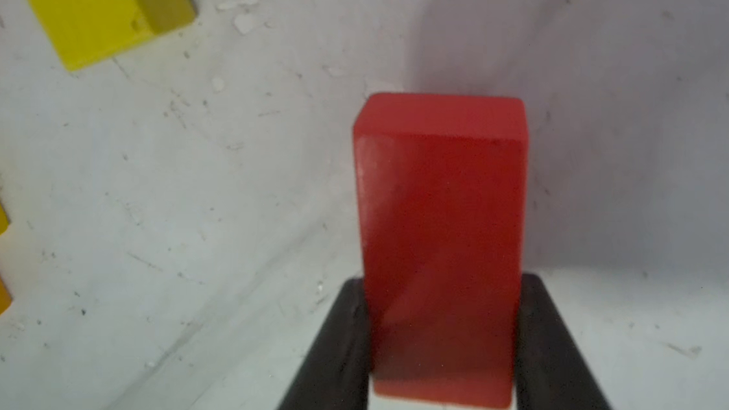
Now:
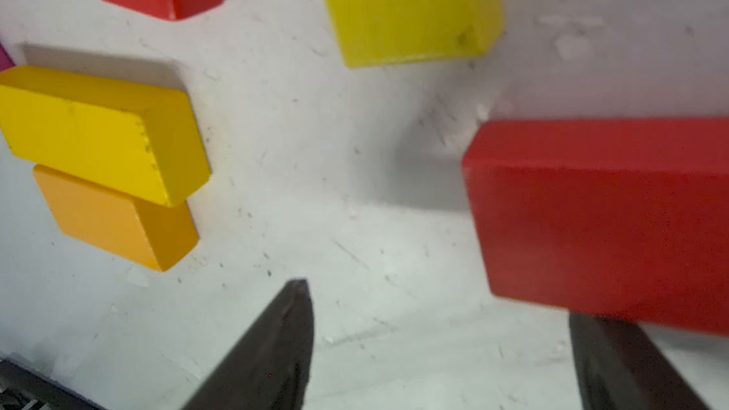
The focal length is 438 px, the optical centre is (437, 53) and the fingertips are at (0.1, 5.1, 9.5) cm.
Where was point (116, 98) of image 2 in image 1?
out of view
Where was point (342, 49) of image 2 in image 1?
[60, 56]
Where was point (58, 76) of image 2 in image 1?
out of view
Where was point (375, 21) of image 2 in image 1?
[76, 26]
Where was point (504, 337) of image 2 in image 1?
[280, 295]
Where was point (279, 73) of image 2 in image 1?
[48, 103]
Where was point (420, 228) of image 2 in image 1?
[192, 214]
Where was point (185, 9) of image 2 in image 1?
out of view
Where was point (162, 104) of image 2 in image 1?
out of view
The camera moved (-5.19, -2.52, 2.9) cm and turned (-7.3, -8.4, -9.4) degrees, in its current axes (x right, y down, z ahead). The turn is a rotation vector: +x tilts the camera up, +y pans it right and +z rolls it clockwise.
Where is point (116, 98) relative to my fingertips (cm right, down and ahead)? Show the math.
In image 1: out of view, so can't triangulate
Depth by eye ~ 12.8 cm
Right of the camera = (x - centre x) * depth / focal length = (116 - 437) * 12.8 / 438 = -9.4 cm
Down from the camera = (y - centre y) * depth / focal length = (98 - 53) * 12.8 / 438 = 1.3 cm
Offset = (right, down, depth) - fingertips = (-9.4, 1.3, 12.8) - (0.1, 5.1, 9.5) = (-9.5, -3.8, 3.3) cm
Between the fingers? no
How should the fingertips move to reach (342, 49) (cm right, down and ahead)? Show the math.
In image 1: (60, 56)
Lens distortion: small
With the camera's turn undone = (60, 56) rotated by (7.3, 8.4, 9.4) degrees = (164, -49)
Shift in x = 164 - 342 = -178 px
Pixels from centre = 164 - 437 = -273 px
Depth = (focal length * move right - pixels from centre * move ahead) / shift = (438 * (-5.19) - (-273) * 2.9) / (-178) = (-2273.22 - (-791.7)) / (-178) = -1481.52 / (-178) = 8.3 cm
Right of the camera = (x - centre x) * depth / focal length = (342 - 437) * 8.3 / 438 = -1.8 cm
Down from the camera = (y - centre y) * depth / focal length = (49 - 53) * 8.3 / 438 = -0.1 cm
Offset = (right, down, depth) - fingertips = (-1.8, -0.1, 8.3) - (0.1, 5.1, 9.5) = (-1.9, -5.2, -1.2) cm
Between the fingers? no
